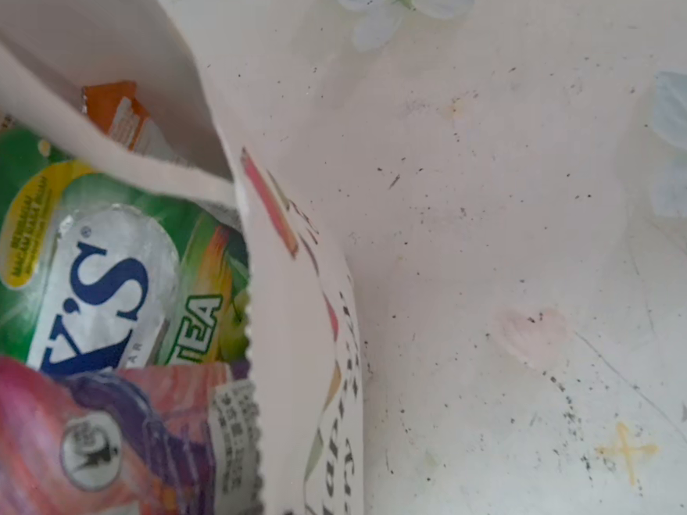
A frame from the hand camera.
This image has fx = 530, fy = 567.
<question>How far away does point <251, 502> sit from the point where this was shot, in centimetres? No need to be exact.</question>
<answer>about 9cm</answer>
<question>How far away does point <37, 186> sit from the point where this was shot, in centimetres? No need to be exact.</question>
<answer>about 12cm</answer>
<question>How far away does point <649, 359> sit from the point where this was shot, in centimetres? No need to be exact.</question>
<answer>about 29cm</answer>
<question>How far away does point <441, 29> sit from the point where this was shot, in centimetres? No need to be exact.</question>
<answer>about 38cm</answer>
